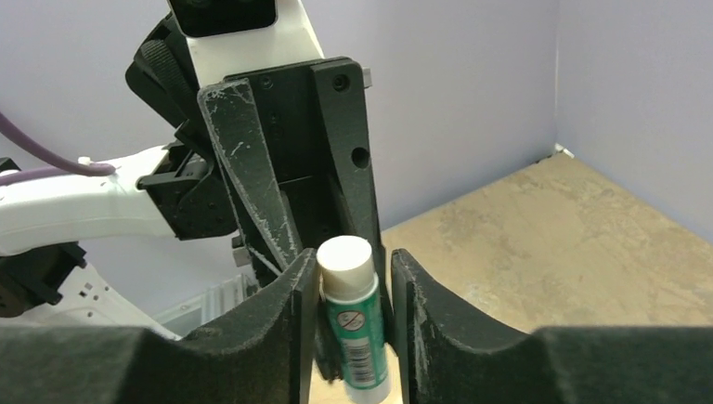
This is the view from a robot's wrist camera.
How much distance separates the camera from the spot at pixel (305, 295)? Around 5 in.
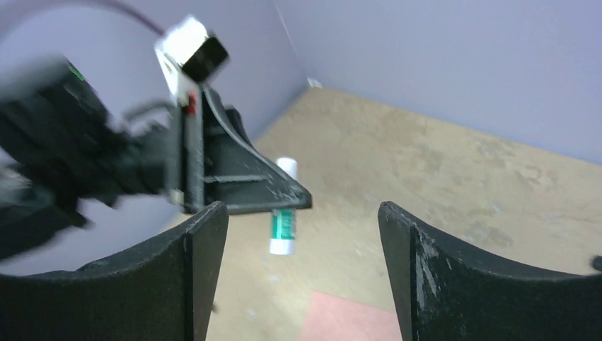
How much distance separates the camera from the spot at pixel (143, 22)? Around 23 in.
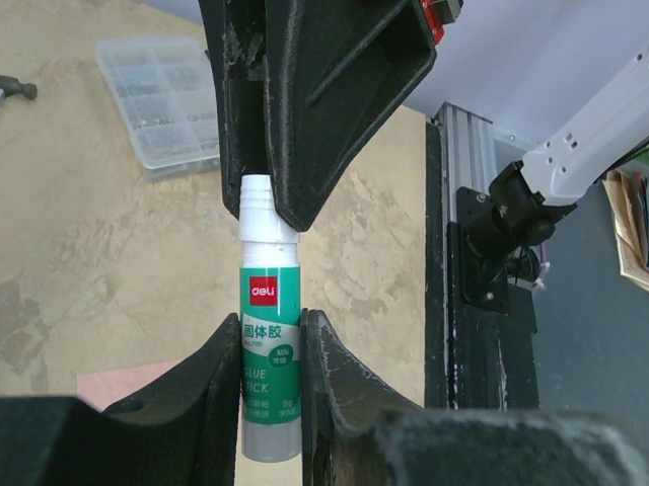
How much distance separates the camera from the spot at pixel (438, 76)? Around 30 in.
